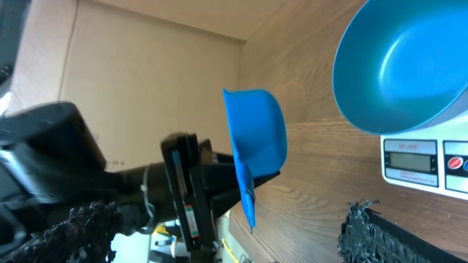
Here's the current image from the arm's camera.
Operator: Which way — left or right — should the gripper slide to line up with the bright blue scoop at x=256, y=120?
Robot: Right.
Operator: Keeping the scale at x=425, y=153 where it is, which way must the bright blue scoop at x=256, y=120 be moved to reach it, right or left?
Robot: Right.
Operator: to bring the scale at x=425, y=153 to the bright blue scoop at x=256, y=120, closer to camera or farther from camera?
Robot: Closer.
